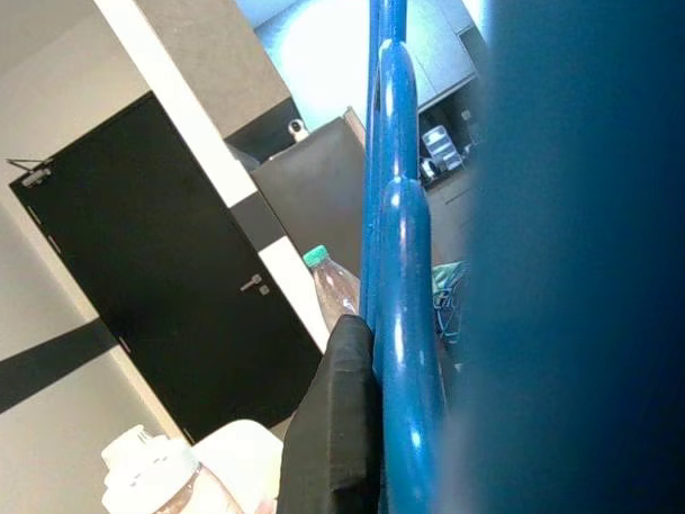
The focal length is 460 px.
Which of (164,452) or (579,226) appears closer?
(579,226)

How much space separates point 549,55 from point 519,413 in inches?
1.86

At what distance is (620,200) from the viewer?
0.055 meters

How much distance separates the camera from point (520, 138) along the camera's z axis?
67mm

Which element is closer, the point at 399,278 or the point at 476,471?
the point at 476,471

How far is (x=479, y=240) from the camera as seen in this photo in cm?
7.8

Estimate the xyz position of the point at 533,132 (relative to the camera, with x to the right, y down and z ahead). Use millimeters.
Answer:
(27, -18, 64)

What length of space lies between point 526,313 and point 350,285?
0.470 metres

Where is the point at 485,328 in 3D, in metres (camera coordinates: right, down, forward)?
(0.022, 0.011, 0.070)

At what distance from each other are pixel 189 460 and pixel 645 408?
346 millimetres

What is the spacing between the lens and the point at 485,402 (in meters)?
0.066

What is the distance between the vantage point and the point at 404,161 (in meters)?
0.100

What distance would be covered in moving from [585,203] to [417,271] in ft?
0.105

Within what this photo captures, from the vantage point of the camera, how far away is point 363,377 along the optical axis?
83 millimetres

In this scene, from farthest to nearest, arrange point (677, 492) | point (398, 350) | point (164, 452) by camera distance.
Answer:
point (164, 452) > point (398, 350) > point (677, 492)

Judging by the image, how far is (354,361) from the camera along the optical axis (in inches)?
3.45

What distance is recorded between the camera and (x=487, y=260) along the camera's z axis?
76 millimetres

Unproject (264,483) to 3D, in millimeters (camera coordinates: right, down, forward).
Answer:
(-88, 255, 510)

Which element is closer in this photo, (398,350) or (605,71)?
(605,71)

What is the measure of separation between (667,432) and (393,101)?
8.4 centimetres

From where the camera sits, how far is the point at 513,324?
0.066 meters

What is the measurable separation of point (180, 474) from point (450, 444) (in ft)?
1.026

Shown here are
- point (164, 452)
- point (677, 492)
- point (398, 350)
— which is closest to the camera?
point (677, 492)
